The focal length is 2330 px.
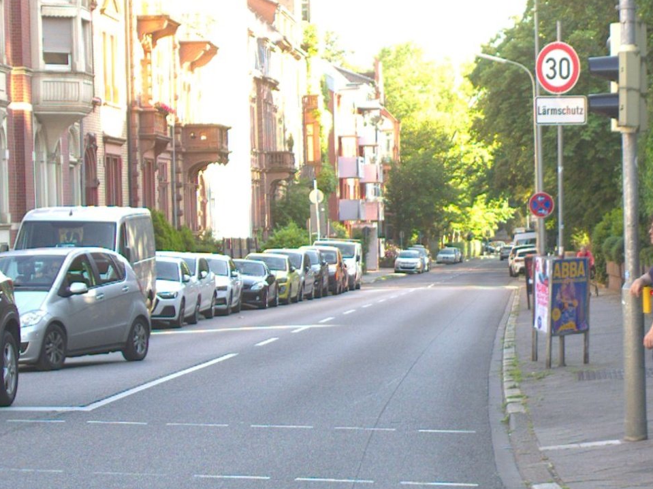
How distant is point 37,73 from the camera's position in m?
57.4

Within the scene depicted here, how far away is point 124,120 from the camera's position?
69415mm

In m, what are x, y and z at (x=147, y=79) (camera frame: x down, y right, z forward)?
(-5.15, -5.63, 73.38)

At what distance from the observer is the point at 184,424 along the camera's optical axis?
64.1 feet

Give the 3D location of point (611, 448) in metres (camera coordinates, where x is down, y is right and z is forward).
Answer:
(1.49, 2.08, 17.11)

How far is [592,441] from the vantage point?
1785 centimetres

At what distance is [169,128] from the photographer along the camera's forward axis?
74429mm

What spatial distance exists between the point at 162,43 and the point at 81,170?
15.6m

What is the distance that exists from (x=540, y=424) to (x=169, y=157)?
187 feet

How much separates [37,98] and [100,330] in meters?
28.3

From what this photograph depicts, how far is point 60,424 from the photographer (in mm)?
19201

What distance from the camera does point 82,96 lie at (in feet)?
193

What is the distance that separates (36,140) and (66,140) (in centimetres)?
253

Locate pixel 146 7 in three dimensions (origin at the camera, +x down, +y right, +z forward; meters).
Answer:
(-7.44, -5.69, 73.44)

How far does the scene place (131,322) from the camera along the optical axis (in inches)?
1205

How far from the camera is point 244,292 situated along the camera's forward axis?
5704 centimetres
